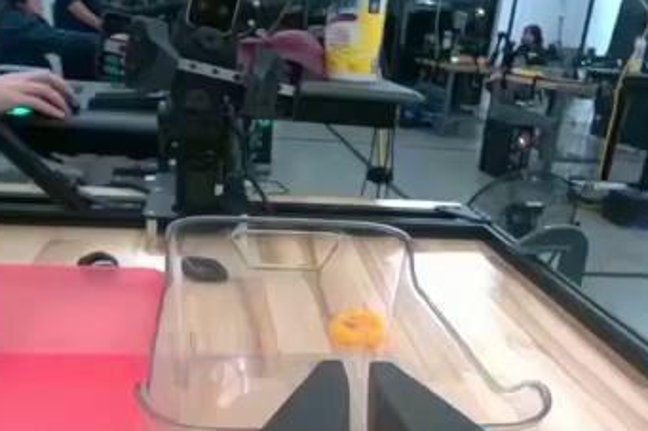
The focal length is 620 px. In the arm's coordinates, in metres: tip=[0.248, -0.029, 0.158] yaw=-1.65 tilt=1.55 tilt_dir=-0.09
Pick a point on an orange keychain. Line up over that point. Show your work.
Orange keychain: at (356, 327)
Going straight down, the gripper lands: below the image
Error right in the image ~ 0.052 m
Error up in the image ~ 0.381 m
Image right, in the arm's axes = (cos(yaw), sin(yaw)) = (cos(-1.65), sin(-1.65)) = (-0.079, -0.997)
Image up, in the arm's axes = (-sin(yaw), cos(yaw)) = (0.997, -0.079)
Move = error right * image right + error up * image up = 0.052 * (-0.079, -0.997) + 0.381 * (0.997, -0.079) = (0.376, -0.082) m
Goal = tip + move = (0.248, -0.029) + (0.376, -0.082) = (0.624, -0.111) m
Distance to move = sqrt(0.376**2 + (-0.082)**2) = 0.385 m
Already lined up (within 0.02 m)? 0.385 >= 0.02, so no
